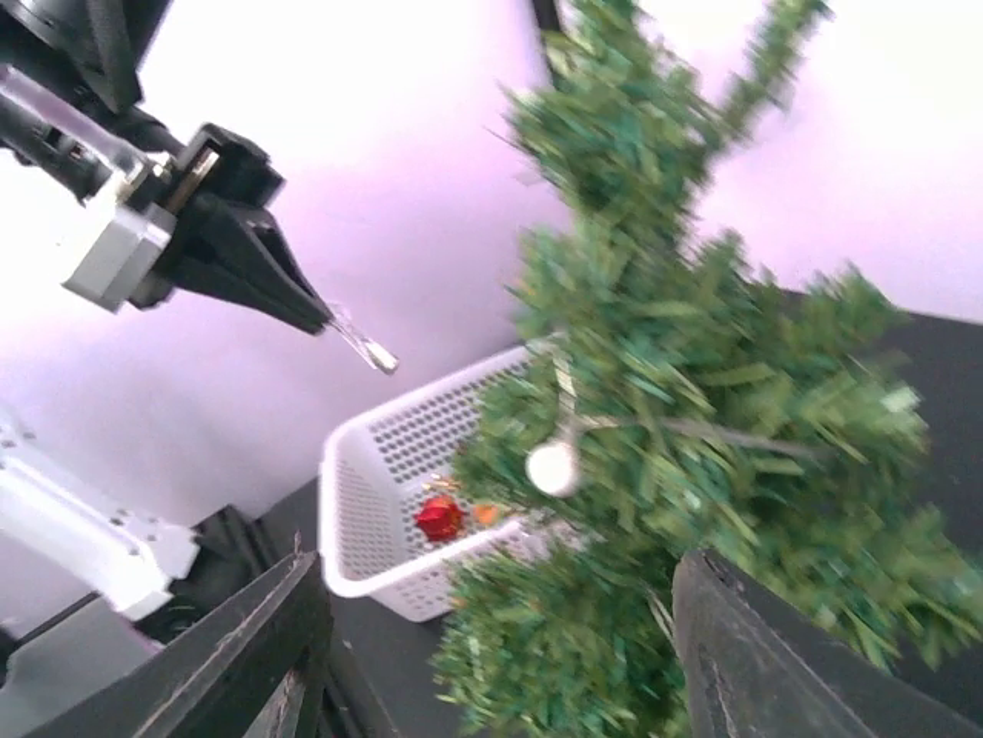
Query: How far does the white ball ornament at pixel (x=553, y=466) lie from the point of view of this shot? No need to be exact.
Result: About 0.18 metres.
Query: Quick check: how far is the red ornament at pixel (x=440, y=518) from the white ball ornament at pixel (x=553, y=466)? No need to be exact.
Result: About 0.46 metres.
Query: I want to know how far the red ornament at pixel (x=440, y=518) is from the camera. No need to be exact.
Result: About 0.62 metres.
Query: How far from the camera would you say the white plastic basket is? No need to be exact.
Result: About 0.70 metres.
